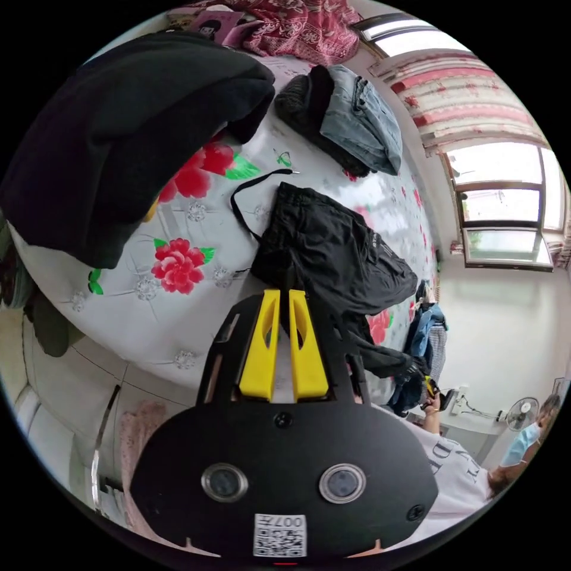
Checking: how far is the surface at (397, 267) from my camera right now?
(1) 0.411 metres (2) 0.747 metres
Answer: (2)
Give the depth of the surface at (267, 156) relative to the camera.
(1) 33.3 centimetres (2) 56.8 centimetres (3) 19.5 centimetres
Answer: (1)
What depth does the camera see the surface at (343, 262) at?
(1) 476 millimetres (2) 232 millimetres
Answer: (1)
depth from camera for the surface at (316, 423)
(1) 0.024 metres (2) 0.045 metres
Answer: (2)
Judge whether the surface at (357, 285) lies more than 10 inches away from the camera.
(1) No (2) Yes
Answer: (2)
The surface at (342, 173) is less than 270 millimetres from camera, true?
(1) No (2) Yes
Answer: (1)
